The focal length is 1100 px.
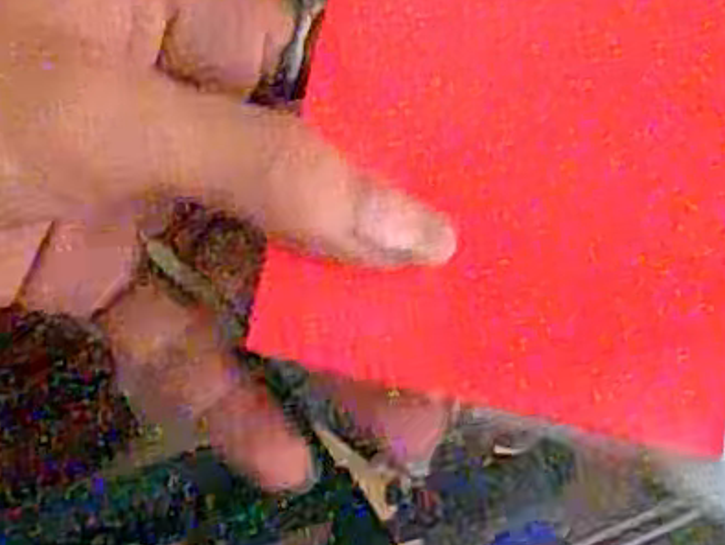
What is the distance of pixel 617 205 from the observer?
228 millimetres

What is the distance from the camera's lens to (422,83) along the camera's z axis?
22.6 centimetres

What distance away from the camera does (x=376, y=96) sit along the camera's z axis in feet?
0.74

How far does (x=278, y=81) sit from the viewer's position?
0.22 m

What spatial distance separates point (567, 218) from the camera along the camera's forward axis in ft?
0.76
